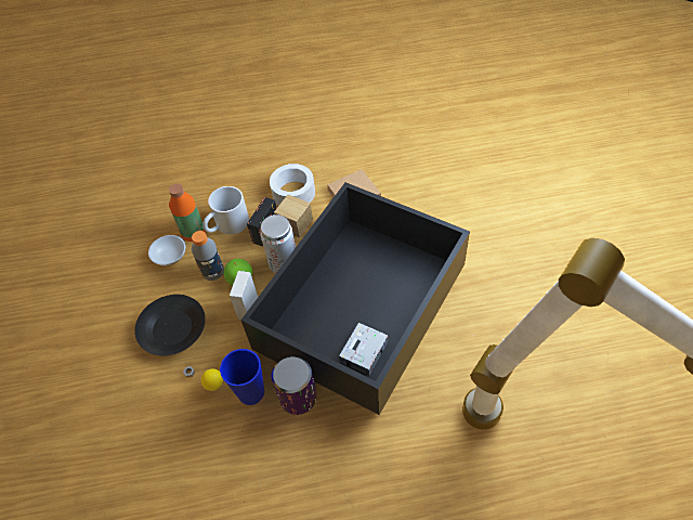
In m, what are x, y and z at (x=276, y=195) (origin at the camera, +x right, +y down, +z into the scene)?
(-0.165, -0.153, 1.534)

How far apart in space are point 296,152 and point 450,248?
51.4 cm

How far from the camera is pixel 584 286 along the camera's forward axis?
0.745 metres

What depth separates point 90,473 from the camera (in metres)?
1.211

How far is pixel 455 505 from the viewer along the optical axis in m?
1.137

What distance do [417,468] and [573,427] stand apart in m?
0.304

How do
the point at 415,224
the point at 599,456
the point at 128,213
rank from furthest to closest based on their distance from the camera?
the point at 128,213, the point at 415,224, the point at 599,456

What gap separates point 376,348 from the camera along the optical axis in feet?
4.238

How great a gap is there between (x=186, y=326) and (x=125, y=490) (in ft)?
1.129

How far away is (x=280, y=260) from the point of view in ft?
4.579

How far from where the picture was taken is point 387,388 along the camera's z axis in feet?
3.968

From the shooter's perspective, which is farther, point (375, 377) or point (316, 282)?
point (316, 282)

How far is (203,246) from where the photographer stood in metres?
1.366

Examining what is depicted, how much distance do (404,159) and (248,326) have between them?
63.4 centimetres

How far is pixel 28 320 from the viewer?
141.7cm

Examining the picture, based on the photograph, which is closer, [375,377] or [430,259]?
[375,377]

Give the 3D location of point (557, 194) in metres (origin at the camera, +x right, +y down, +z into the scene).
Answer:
(0.503, -0.156, 1.535)
